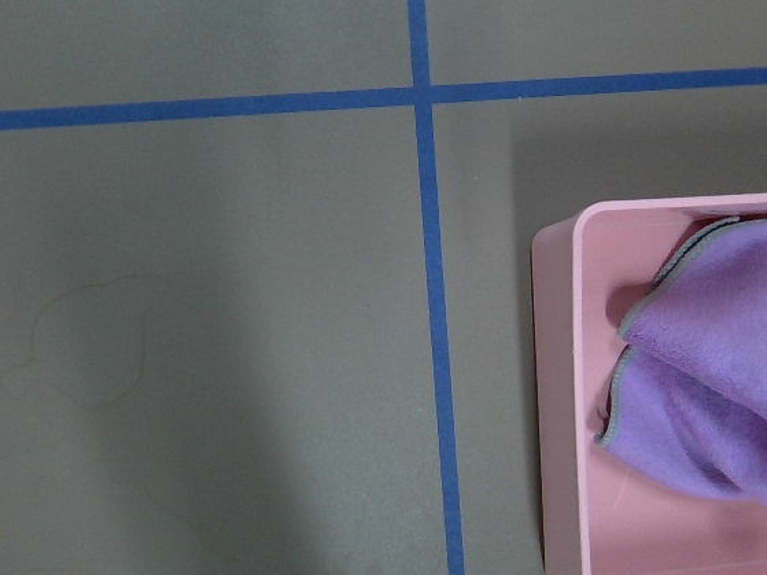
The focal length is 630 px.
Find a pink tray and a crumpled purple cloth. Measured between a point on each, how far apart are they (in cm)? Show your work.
Pink tray: pixel (560, 424), depth ≈ 32.5 cm
Crumpled purple cloth: pixel (723, 382), depth ≈ 33.2 cm
Difference across the image ≈ 8.9 cm
Depth difference = 33.2 - 32.5 = 0.7 cm
Total distance = sqrt(difference across the image^2 + depth difference^2) = sqrt(8.9^2 + 0.7^2) = 8.9 cm
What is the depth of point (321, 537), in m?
0.381
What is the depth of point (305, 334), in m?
0.369
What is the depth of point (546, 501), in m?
0.374
